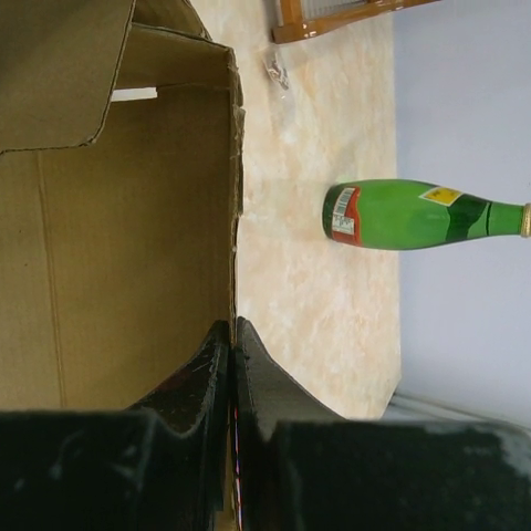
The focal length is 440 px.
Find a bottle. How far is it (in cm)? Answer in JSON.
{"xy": [393, 215], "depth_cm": 39.2}
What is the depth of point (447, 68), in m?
0.54
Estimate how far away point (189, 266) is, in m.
0.18
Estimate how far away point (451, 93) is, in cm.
54.8
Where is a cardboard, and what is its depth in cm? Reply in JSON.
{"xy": [63, 264], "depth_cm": 19.7}
